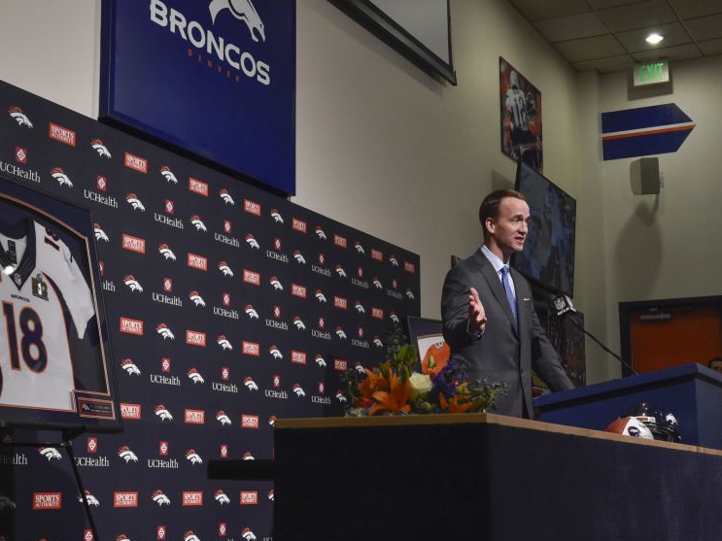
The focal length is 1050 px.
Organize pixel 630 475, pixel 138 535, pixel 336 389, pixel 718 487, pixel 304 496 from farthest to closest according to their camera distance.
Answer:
pixel 336 389 > pixel 138 535 > pixel 718 487 > pixel 630 475 > pixel 304 496

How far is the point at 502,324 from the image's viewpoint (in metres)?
3.40

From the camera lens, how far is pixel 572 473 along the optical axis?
170 cm

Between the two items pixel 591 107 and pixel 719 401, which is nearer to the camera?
pixel 719 401

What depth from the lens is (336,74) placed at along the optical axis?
6091 mm

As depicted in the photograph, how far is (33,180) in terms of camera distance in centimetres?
372

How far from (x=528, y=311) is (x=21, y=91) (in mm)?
1944

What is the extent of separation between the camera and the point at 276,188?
17.3 feet

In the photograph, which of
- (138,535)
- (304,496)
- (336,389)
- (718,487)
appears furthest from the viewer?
(336,389)

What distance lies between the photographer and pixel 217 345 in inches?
183

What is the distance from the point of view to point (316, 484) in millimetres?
1606

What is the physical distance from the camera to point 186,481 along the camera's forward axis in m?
4.32

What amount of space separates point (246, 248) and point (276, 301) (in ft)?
1.19

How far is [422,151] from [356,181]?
41.7 inches

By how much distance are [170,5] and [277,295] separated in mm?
1485

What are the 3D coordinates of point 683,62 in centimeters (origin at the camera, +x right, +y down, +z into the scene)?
(310, -200, 1015)

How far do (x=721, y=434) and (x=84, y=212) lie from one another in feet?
6.55

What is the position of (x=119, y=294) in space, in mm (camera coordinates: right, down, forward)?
(-936, 94, 4049)

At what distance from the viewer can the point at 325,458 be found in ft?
5.27

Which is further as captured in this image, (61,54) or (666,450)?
(61,54)

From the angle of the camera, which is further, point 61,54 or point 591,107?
point 591,107

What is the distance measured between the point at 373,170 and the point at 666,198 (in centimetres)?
463

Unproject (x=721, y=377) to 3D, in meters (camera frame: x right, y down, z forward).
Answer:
(1.00, 0.30, 2.93)
